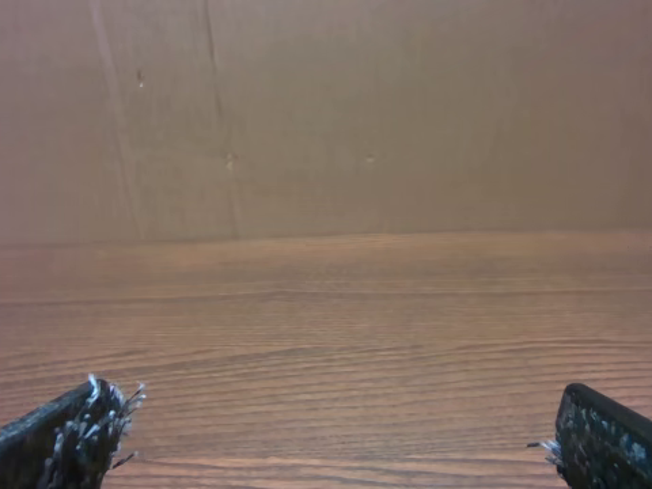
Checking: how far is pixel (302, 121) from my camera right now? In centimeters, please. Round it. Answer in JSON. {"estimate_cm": 58}
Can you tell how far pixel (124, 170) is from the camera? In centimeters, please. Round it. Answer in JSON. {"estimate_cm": 62}
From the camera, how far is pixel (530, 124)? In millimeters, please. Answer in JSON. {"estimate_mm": 564}
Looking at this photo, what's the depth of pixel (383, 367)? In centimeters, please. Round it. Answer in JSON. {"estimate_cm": 38}
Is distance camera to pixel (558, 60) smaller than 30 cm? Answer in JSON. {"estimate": false}
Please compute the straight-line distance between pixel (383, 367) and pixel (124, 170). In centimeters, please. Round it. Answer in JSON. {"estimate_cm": 46}
